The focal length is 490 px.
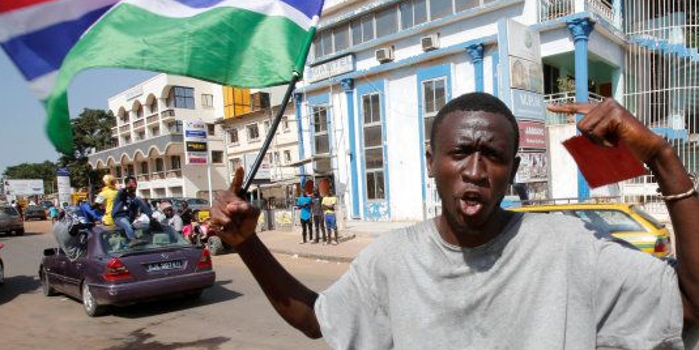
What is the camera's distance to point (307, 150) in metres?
24.8

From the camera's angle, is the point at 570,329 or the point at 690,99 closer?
the point at 570,329

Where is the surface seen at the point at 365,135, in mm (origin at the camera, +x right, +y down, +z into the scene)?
(671, -1737, 21456)

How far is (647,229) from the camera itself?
23.5 feet

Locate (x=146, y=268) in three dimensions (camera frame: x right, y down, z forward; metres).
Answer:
(-2.98, 1.37, 7.10)

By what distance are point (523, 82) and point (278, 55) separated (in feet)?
36.3

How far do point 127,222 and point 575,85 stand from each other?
1400 cm

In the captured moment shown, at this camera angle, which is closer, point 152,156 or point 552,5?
point 552,5

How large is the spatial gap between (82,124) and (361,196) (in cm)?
3839

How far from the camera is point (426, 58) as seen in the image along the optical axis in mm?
18881

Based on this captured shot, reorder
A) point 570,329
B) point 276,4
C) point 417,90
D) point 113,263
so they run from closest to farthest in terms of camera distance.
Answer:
point 570,329, point 276,4, point 113,263, point 417,90

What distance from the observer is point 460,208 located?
1386 millimetres

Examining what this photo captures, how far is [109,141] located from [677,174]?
56.2 m

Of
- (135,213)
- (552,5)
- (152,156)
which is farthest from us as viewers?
(152,156)

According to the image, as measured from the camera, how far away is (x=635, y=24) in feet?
57.6

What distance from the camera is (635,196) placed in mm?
14831

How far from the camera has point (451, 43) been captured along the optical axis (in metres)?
18.8

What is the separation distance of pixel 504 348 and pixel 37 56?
2.18 meters

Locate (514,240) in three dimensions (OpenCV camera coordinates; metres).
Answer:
(0.46, 0.19, 1.41)

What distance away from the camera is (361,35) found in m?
22.0

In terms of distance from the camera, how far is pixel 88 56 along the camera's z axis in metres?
2.05

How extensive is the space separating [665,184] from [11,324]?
28.4 ft
